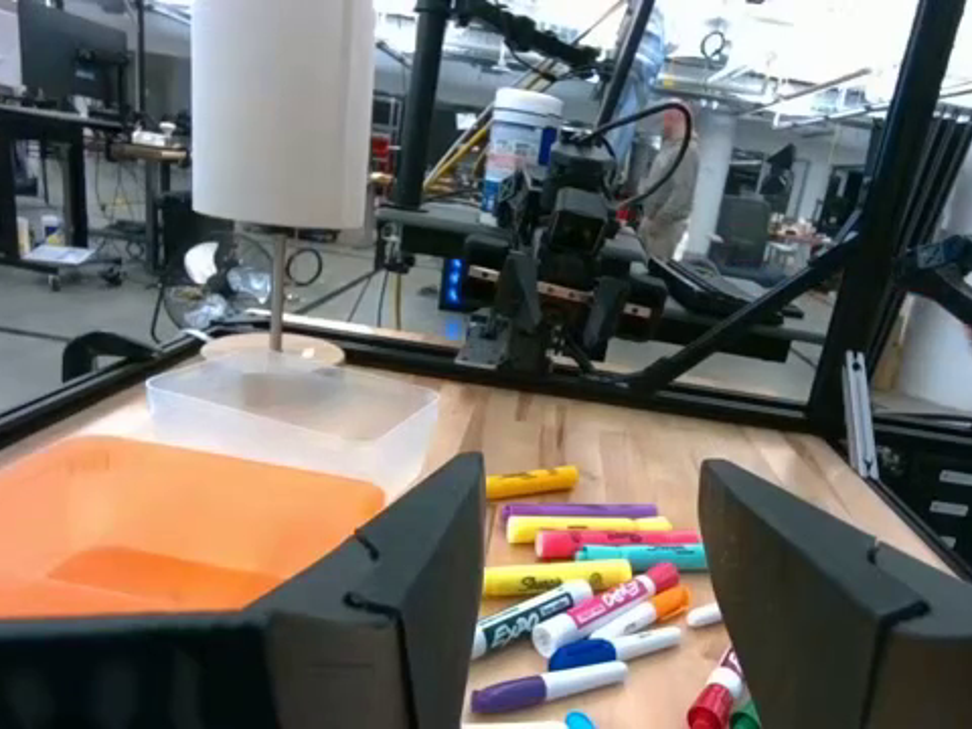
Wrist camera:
sideways and up-down end effector shift to the yellow marker at <515, 580>: 2 cm left; 18 cm down
TCP correction for the orange bin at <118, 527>: 26 cm left; 16 cm down
the red marker at <721, 695> lateral position vs fingertips: 7 cm right
the red marker at <721, 695> depth value: 29 cm
forward TCP travel left to the orange bin: 23 cm
